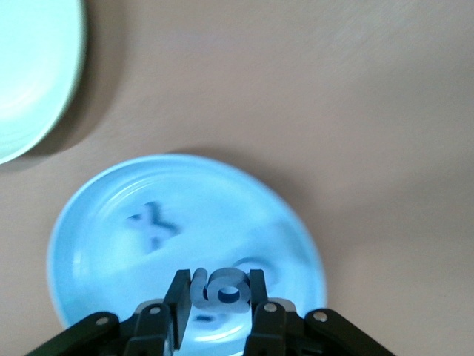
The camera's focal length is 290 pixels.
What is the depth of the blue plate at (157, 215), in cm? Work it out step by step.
True span ~ 19.2 cm
Edge pixels: (50, 243), (307, 231)
Apparent span = sqrt((307 - 50)**2 + (243 - 231)**2) = 257 px
Depth = focal length * true span / apparent span = 290 * 19.2 / 257 = 21.7 cm
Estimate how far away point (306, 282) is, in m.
0.209
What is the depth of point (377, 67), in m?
0.175
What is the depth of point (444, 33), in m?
0.167
